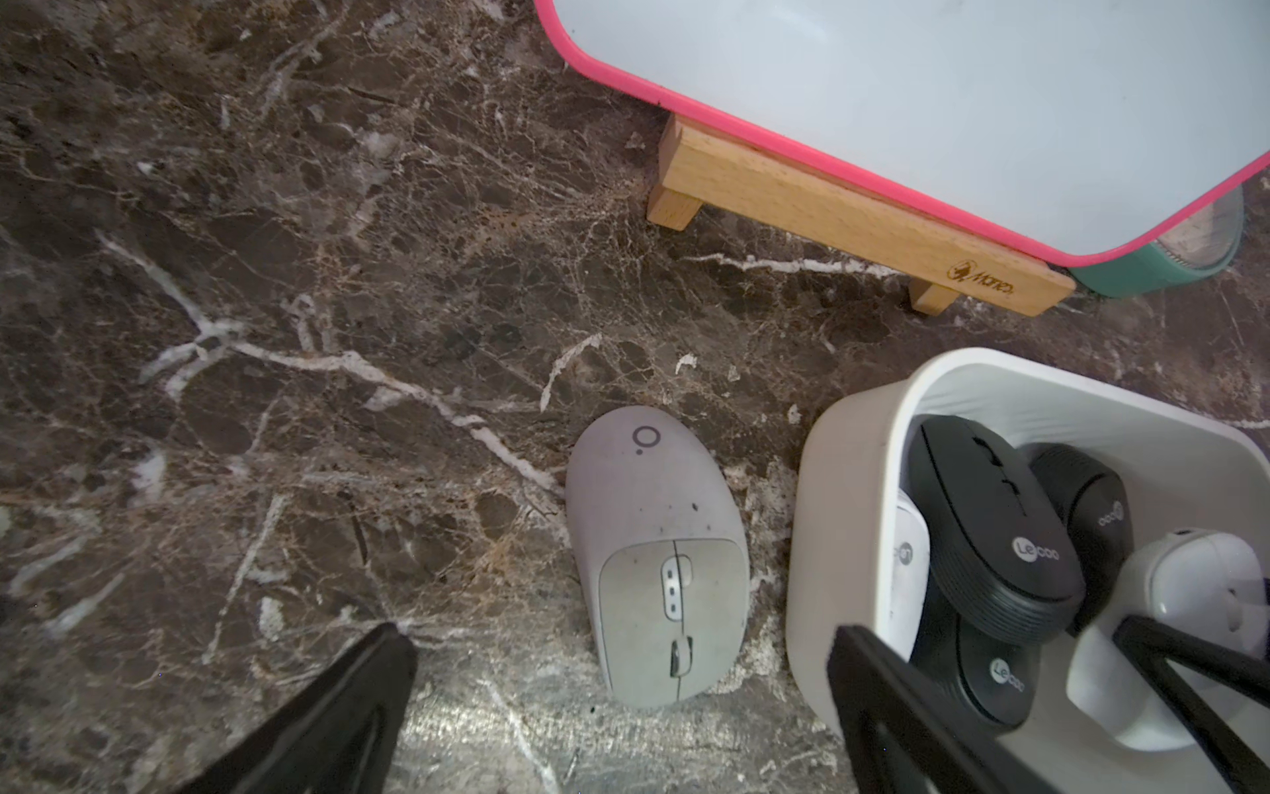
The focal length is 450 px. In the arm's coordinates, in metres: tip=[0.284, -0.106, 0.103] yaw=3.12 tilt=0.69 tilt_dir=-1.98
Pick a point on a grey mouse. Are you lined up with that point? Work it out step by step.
Grey mouse: at (661, 550)
Where the gripper would land if lowered vertically: (554, 566)
Gap right in the picture: about 0.031 m
Gap up in the picture: about 0.010 m
Picture right, in the arm's axes = (cos(yaw), sin(yaw)) = (cos(3.12), sin(3.12)) = (-1.000, 0.022)
Picture up, in the arm's axes = (-sin(yaw), cos(yaw)) = (-0.022, -1.000)
Move = gap right * picture right + gap up * picture up = 0.031 * (-1.000, 0.022) + 0.010 * (-0.022, -1.000) = (-0.031, -0.009) m
New position = tip + move = (0.284, -0.106) + (-0.031, -0.009) = (0.253, -0.115) m
Length of the move = sqrt((-0.031)^2 + (-0.009)^2) = 0.032 m
Lined up (within 0.02 m)? 0.032 >= 0.02, so no
